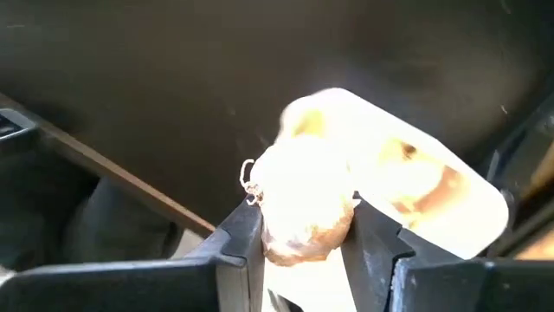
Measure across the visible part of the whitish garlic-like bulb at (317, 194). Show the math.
Real span ≈ 3.1 cm
Edge pixels: (262, 212), (353, 184)
Apparent span = sqrt((353 - 262)^2 + (212 - 184)^2) = 95 px
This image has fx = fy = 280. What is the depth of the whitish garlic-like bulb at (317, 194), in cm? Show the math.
Depth = focal length * real span / apparent span = 280 * 3.1 / 95 = 9.1 cm
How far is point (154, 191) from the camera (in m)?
0.347
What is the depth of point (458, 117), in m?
0.220
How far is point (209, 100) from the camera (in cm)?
27.9
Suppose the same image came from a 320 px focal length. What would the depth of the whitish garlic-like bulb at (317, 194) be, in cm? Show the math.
Depth = focal length * real span / apparent span = 320 * 3.1 / 95 = 10.4 cm
